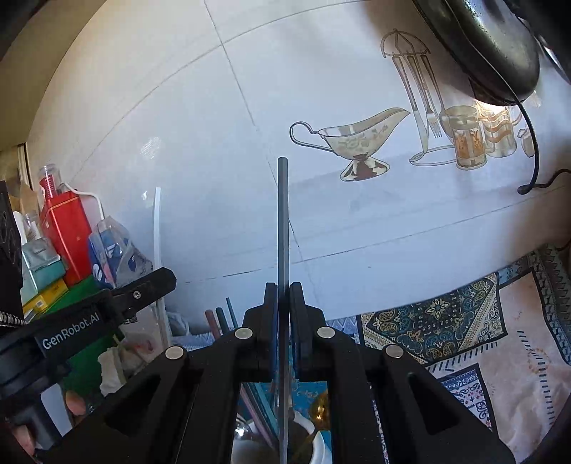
Straight-line distance, the surface at (244, 110) to the surface at (110, 262)?
[A] 11.6 cm [B] 5.6 cm [C] 2.7 cm [D] 24.1 cm
D
Tell me how far into the scene the surface at (247, 208) sits, measured from the camera.
[A] 48.5 cm [B] 89.9 cm [C] 26.1 cm
C
Given 8.9 cm, is the surface at (325, 81) nearer the camera than that?
[A] No [B] Yes
A
